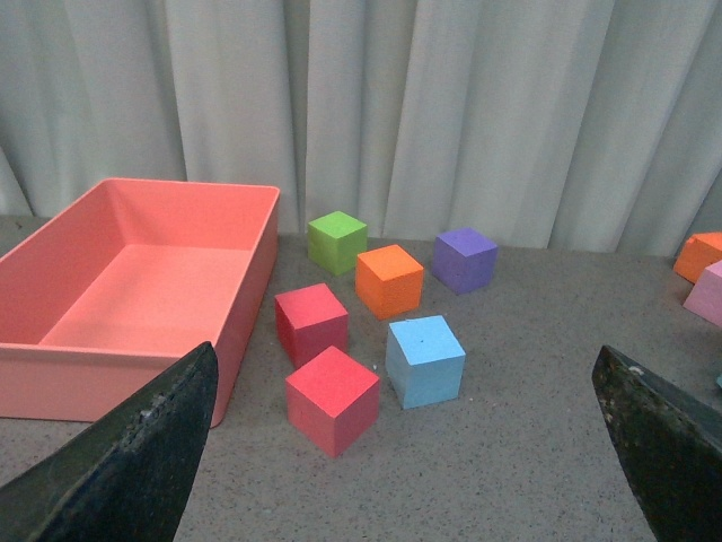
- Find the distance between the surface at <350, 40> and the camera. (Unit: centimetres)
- 56.2 centimetres
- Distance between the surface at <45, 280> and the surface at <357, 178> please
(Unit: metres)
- 0.418 metres
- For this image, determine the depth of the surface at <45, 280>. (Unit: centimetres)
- 49.0 centimetres
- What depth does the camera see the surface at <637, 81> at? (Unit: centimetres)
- 58.9 centimetres
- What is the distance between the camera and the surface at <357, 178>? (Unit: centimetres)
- 68.0 centimetres
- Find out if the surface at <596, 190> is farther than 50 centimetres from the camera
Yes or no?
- yes
